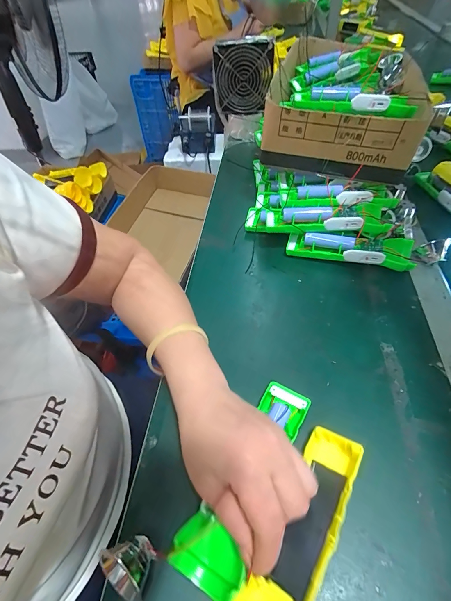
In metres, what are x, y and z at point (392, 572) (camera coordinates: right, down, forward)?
(0.124, 0.202, 0.222)

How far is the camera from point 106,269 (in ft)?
1.047

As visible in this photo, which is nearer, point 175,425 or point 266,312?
point 175,425

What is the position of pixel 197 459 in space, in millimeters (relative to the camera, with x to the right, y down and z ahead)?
(-20, 112, 210)

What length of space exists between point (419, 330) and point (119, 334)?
0.506m

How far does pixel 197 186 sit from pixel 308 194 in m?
0.515

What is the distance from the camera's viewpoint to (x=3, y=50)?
928 millimetres

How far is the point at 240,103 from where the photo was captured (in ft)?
2.165

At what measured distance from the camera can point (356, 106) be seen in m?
0.425

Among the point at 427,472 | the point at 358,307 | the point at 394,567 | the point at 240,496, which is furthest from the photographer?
the point at 358,307

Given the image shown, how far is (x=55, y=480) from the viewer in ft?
0.636

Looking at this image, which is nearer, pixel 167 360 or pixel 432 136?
pixel 167 360

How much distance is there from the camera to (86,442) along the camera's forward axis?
21.9 cm

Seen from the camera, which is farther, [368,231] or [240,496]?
[368,231]

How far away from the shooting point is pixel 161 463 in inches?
10.99

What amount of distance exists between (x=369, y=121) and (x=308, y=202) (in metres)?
0.118

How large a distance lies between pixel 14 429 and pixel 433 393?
1.174 feet

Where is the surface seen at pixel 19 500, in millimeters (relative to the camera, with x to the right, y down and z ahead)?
(-120, 116, 174)

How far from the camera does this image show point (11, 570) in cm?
16.9

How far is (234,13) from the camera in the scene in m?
1.233

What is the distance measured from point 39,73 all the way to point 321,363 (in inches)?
50.93

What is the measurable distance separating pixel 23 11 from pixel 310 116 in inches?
41.03

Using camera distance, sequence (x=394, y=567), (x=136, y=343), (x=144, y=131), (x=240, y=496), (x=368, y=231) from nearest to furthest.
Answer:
1. (x=240, y=496)
2. (x=394, y=567)
3. (x=368, y=231)
4. (x=136, y=343)
5. (x=144, y=131)
